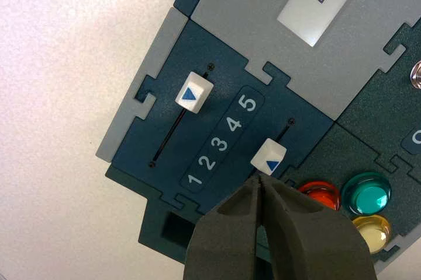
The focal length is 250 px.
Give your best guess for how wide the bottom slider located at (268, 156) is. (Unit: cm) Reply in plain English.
Roughly 1.4 centimeters.
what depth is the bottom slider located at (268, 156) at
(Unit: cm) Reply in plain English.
It's roughly 14.2 centimeters from the lens.
